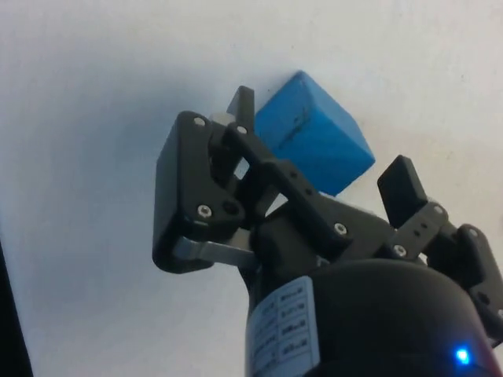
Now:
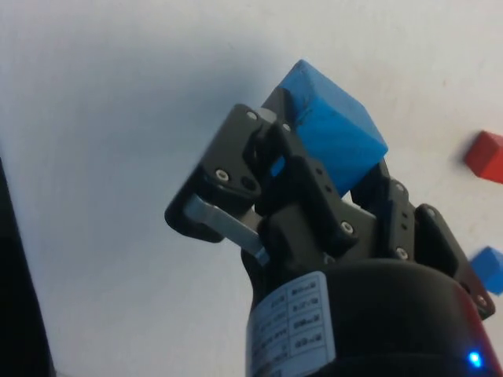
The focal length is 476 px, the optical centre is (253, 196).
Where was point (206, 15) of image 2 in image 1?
[243, 56]
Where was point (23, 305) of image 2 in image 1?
[14, 363]
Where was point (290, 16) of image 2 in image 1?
[341, 60]
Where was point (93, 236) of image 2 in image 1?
[97, 292]
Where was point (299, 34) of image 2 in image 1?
[350, 80]
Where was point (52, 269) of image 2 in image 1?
[47, 325]
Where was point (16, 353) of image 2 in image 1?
out of view
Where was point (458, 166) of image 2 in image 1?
out of view
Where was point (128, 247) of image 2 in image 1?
[135, 304]
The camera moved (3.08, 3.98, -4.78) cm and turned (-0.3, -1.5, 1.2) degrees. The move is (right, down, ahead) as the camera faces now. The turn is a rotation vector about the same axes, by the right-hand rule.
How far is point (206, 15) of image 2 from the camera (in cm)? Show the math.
Match in image 1: (243, 56)
Lens distortion: small
Corrected for the turn = (243, 56) rotated by (0.3, 1.5, -1.2) degrees = (252, 53)
Shift in x = 252 - 206 = 46 px
Pixels from centre = 252 - 253 = -1 px
Depth = (focal length * move right - pixels from centre * move ahead) / shift = (476 * 3.08 - (-1) * (-4.78)) / 46 = (1466.08 - 4.78) / 46 = 1461.3 / 46 = 31.8 cm
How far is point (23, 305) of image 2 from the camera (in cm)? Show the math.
Match in image 1: (14, 363)
Lens distortion: small
Corrected for the turn = (14, 363) rotated by (0.3, 1.5, -1.2) degrees = (33, 363)
Shift in y = 363 - 305 = 58 px
Pixels from centre = 363 - 196 = 167 px
Depth = (focal length * move down - pixels from centre * move ahead) / shift = (476 * 3.98 - 167 * (-4.78)) / 58 = (1894.48 - (-798.26)) / 58 = 2692.74 / 58 = 46.4 cm
